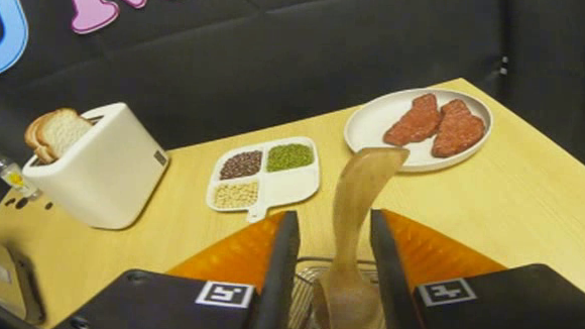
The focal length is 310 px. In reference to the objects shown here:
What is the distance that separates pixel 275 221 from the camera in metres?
0.143

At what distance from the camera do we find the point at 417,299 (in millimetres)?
74

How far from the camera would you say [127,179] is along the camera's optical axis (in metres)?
0.365

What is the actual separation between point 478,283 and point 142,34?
1.957ft

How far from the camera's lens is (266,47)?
1.671 ft

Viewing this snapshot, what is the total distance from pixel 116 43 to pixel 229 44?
9.30 inches

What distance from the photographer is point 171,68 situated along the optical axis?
0.518 metres

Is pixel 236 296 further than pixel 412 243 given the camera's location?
No

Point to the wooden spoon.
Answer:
(357,207)

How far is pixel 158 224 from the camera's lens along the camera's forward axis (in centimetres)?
35.9

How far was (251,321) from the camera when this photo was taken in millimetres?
71

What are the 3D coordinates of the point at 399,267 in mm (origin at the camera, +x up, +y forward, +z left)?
(-43, 96, -35)

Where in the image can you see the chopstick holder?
[304, 308]

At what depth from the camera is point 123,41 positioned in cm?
46.6

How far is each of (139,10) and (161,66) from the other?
0.132 meters

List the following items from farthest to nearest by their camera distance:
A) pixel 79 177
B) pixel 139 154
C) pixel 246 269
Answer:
pixel 139 154 → pixel 79 177 → pixel 246 269

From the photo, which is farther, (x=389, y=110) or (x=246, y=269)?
(x=389, y=110)

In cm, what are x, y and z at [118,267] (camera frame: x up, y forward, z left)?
(-16.2, 31.1, 22.4)

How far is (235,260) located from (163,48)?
516 millimetres
